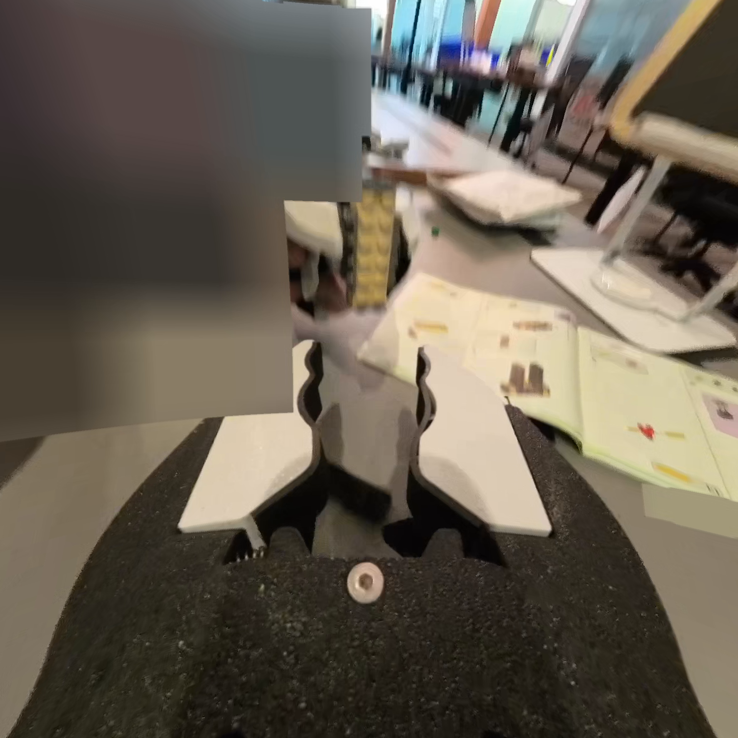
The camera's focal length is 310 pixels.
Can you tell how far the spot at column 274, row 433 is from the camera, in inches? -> It's 3.2 in away.
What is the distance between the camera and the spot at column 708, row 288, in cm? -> The camera is 183.8 cm from the spot at column 708, row 288.
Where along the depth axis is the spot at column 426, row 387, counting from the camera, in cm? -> It's 9.9 cm away.
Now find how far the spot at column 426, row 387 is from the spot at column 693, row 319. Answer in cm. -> It's about 49.3 cm.
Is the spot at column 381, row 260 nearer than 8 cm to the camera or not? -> No
